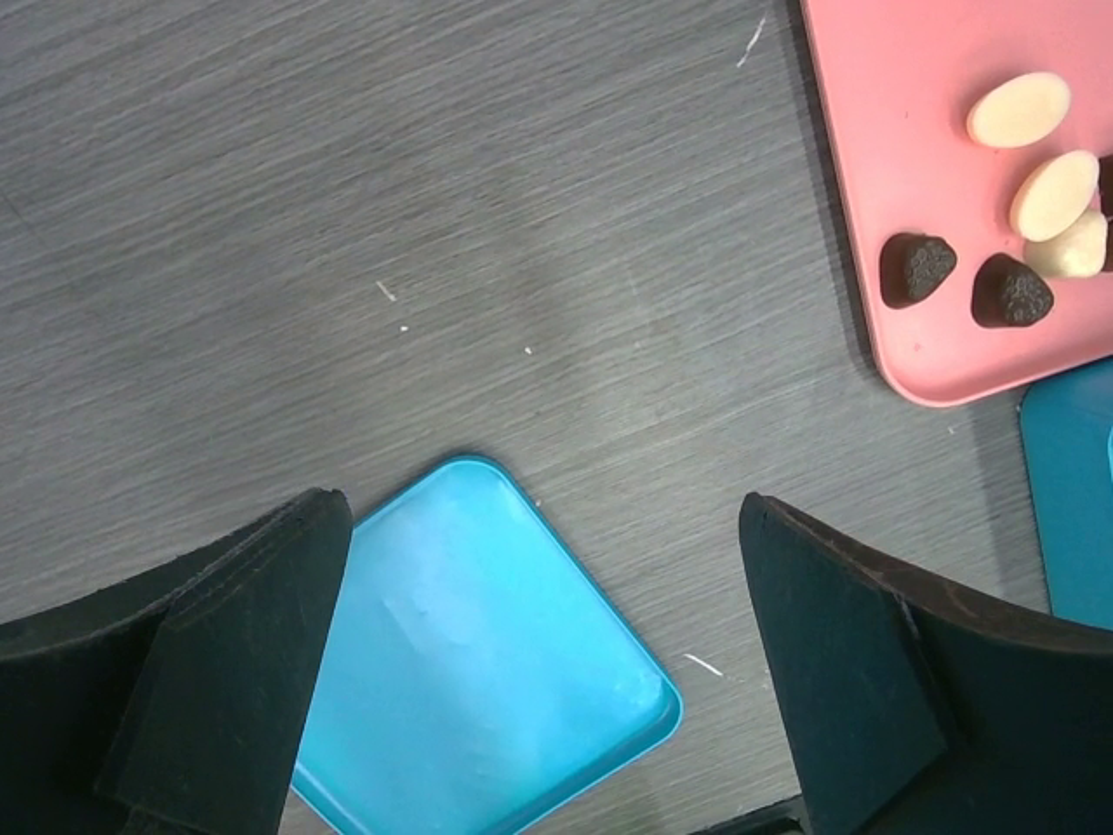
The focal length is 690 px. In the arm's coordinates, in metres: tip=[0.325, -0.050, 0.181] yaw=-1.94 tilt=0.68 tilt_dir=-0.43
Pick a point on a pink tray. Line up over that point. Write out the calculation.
Pink tray: at (901, 68)
Spot straight below the gripper: (528, 388)
Offset right in the picture ≈ 0.158 m
Offset up in the picture ≈ 0.137 m
Picture right, in the arm's axes = (cos(yaw), sin(yaw)) = (cos(-1.94), sin(-1.94)) = (-0.361, -0.933)
Picture up, in the arm's axes = (-sin(yaw), cos(yaw)) = (0.933, -0.361)
Move = offset right * picture right + offset up * picture up = 0.158 * (-0.361, -0.933) + 0.137 * (0.933, -0.361) = (0.071, -0.197) m
Target = tip + move = (0.325, -0.050) + (0.071, -0.197) = (0.396, -0.247) m
Length of the move = sqrt(0.071^2 + (-0.197)^2) = 0.209 m
Lined up already (within 0.02 m)? 0.209 >= 0.02, so no
